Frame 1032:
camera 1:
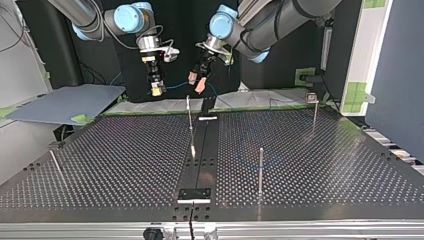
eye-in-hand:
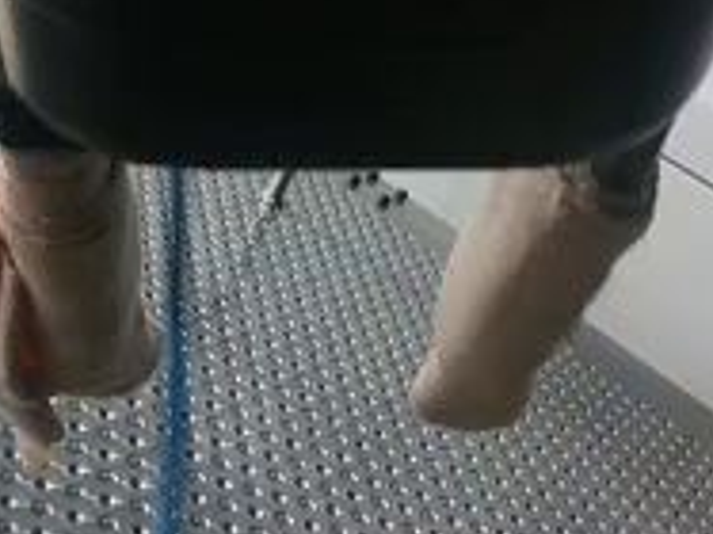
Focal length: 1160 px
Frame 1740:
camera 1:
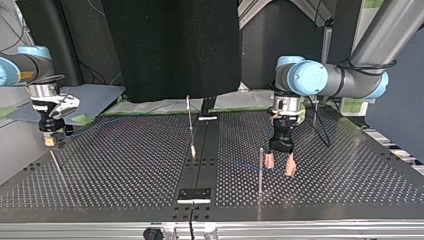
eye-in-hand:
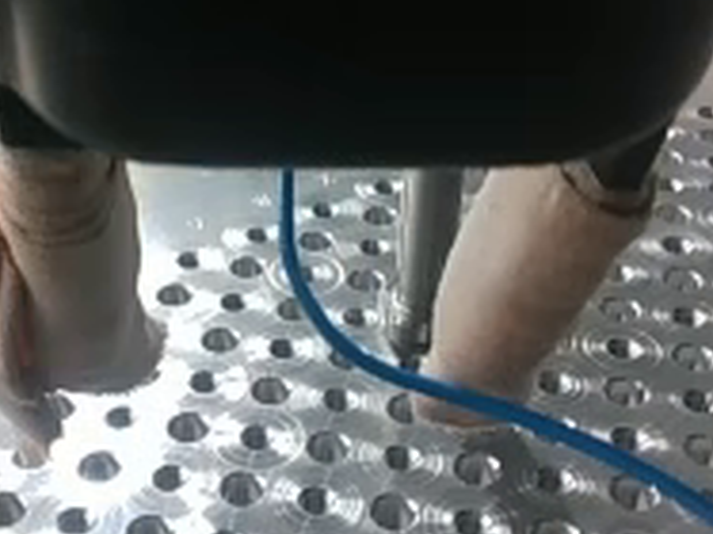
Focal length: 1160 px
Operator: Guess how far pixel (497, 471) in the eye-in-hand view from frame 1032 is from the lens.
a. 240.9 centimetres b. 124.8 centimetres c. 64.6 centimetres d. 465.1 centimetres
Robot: c
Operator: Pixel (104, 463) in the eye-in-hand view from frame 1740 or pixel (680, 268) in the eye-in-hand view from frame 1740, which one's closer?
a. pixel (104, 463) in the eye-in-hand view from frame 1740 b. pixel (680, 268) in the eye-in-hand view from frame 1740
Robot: a
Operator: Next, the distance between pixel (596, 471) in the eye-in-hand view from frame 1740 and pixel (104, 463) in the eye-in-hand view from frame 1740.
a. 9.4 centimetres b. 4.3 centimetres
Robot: a
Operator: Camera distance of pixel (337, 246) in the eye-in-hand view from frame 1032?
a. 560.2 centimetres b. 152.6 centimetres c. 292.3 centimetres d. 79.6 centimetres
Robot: d
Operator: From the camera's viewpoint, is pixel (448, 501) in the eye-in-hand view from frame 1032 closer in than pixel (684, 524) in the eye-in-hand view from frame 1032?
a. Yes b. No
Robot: a
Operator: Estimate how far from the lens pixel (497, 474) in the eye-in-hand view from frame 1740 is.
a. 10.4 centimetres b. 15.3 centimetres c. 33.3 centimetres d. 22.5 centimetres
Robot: d
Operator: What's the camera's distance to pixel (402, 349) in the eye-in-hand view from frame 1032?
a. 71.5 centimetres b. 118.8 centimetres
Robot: a
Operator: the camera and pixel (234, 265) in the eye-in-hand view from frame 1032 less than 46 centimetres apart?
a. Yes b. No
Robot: b
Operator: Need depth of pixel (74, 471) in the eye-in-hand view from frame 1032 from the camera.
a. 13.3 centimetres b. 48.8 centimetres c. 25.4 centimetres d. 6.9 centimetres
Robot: b
